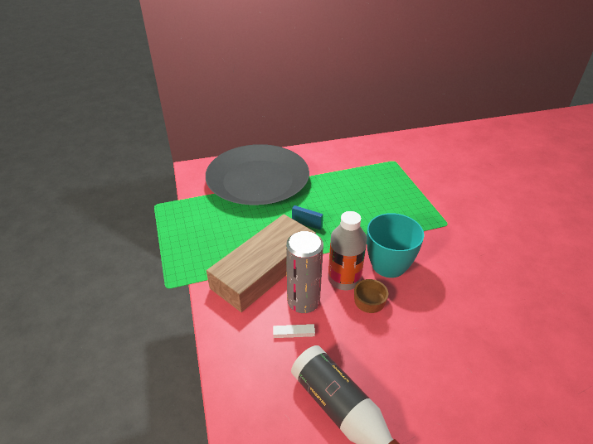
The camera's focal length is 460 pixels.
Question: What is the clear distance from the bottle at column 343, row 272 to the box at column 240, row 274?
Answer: 5 centimetres.

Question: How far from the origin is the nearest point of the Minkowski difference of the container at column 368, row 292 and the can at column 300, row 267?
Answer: 5 centimetres.

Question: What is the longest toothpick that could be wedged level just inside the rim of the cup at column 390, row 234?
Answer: 9 centimetres.

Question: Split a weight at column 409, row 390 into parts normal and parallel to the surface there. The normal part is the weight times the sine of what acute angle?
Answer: 90 degrees.

